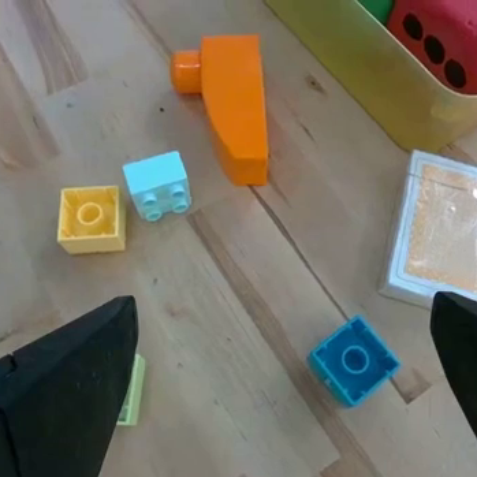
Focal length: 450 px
### Can you confirm the card at pixel <454, 224> lies to the right of the end effector?
Yep.

### gripper has to go right for the yellow block at pixel <89, 217>?
Nope.

### How deep is the yellow block at pixel <89, 217> relative to the fingertips, in the gripper's pointing direction?
13.9 cm.

### Is the gripper currently to the right of the orange block at pixel <227, 101>, so that it must move left?
Yep.

### Measure how far the pale blue block at pixel <157, 185> is from the gripper's fingertips.
15.1 cm.

### Moving forward 30 cm along where it's aimed, does the hand stay short of the orange block at pixel <227, 101>?
Nope.

